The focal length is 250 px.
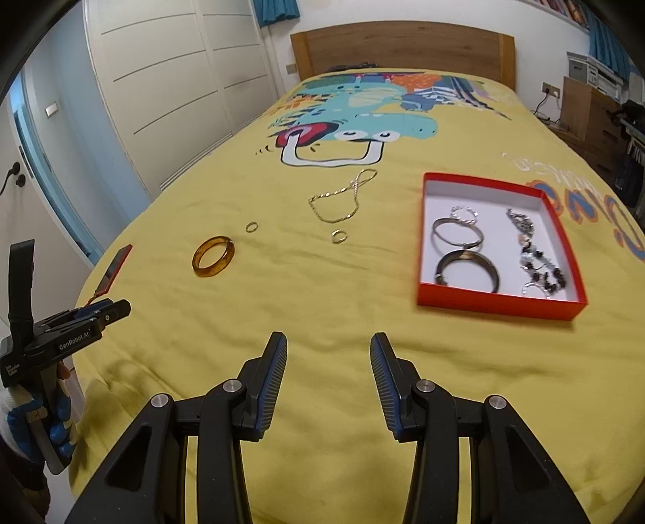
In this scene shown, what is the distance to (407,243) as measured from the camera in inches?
11.56

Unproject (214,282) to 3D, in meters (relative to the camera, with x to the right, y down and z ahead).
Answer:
(-0.161, 0.011, 0.323)

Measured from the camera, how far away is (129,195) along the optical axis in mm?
888

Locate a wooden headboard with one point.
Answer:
(403, 44)

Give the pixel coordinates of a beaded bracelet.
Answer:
(536, 258)

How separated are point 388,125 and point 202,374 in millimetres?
695

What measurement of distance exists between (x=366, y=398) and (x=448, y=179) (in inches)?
12.31

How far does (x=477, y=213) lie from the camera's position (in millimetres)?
300

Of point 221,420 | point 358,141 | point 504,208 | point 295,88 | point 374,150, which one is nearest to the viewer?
point 221,420

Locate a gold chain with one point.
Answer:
(343, 198)

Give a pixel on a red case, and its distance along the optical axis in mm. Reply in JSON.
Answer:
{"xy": [117, 268], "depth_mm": 438}

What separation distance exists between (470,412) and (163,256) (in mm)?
496

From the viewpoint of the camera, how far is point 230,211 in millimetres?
427

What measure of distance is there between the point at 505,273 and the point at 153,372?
45.5 cm

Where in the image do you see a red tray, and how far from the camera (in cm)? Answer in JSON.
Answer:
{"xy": [500, 304], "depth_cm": 19.6}

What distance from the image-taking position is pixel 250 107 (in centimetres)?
138.0

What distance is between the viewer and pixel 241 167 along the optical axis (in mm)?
565

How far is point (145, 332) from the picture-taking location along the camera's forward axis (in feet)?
0.953

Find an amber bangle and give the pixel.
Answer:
(214,256)

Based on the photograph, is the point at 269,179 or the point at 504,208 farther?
the point at 269,179

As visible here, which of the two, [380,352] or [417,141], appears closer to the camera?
[380,352]

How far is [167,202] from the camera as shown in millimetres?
585

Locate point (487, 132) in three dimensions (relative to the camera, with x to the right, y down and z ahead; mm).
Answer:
(455, -409, 514)
